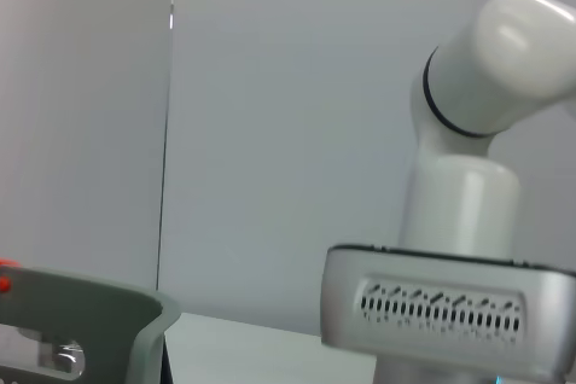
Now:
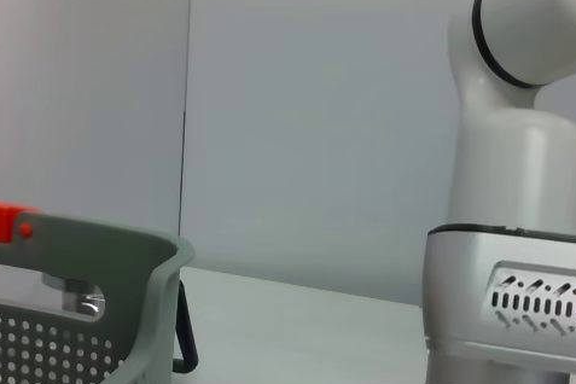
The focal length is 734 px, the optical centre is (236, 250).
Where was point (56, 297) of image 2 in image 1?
[31, 348]
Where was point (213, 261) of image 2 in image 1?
[191, 303]
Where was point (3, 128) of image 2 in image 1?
out of view
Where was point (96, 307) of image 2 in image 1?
[73, 358]
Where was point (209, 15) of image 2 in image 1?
[190, 58]
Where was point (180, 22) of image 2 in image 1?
[161, 64]
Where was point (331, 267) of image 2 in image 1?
[311, 310]
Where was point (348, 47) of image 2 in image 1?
[328, 92]
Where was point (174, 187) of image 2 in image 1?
[153, 228]
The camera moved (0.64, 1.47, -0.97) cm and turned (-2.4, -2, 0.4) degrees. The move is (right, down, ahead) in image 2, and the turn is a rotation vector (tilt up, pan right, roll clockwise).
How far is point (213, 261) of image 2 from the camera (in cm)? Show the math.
Same point in image 1: (191, 303)
Lens distortion: small
With the camera's turn undone = (191, 303) rotated by (2.4, 2, -0.4) degrees = (217, 272)
Parallax in y = 272 - 261 = 11 px
Pixels from centre = 272 - 250 = 22 px
Depth = (focal length × move down - pixels from centre × move ahead) / parallax = (734 × 1.47 - 22 × (-0.97)) / 11 = (1078.98 - (-21.34)) / 11 = 1100.32 / 11 = 100.0 cm
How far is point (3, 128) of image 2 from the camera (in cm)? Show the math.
Same point in image 1: out of view, so can't triangulate
Estimated depth ≈ 64.6 cm
